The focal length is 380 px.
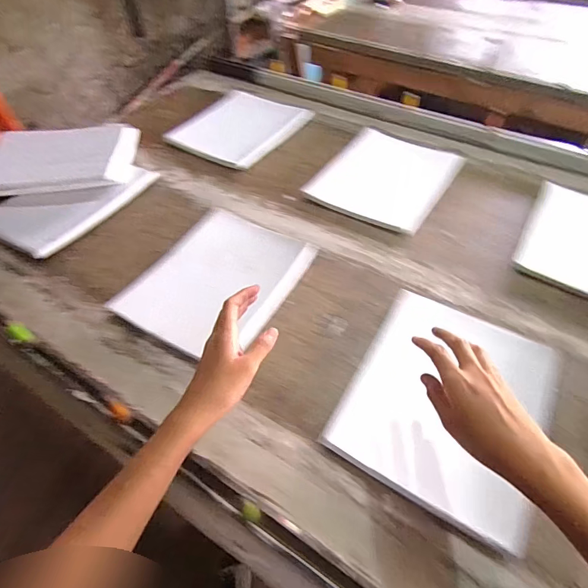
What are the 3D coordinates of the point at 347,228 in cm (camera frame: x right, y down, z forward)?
(9.9, -12.1, 70.6)

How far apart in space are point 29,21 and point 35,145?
4.007 feet

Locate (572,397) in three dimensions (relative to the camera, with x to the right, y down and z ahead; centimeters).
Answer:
(37.2, 13.8, 51.2)

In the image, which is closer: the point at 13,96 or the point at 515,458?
the point at 515,458

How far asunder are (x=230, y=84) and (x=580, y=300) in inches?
40.75

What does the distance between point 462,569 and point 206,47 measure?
248.8 centimetres

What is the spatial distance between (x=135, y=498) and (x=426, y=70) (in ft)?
4.695

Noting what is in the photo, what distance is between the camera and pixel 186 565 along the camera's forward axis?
1.766 ft

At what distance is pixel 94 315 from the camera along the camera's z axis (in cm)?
59.9

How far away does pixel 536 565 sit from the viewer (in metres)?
0.393

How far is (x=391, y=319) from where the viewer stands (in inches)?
22.14

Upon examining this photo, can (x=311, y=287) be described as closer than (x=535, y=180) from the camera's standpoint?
Yes

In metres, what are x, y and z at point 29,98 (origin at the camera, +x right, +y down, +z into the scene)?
(-1.004, -0.742, 1.462)

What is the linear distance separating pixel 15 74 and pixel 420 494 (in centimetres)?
177.3

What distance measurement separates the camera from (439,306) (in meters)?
0.576

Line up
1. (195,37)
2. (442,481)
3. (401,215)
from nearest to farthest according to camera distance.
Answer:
(442,481), (401,215), (195,37)

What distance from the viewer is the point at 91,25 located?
4.986ft

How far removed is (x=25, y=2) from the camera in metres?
1.464

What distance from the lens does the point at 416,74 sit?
1.287 m

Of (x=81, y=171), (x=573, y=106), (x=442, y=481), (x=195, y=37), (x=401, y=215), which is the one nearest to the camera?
(x=442, y=481)

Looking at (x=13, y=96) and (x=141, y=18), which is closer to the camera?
(x=13, y=96)

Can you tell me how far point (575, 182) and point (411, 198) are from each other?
1.121 feet

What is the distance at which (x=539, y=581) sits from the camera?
1.266ft
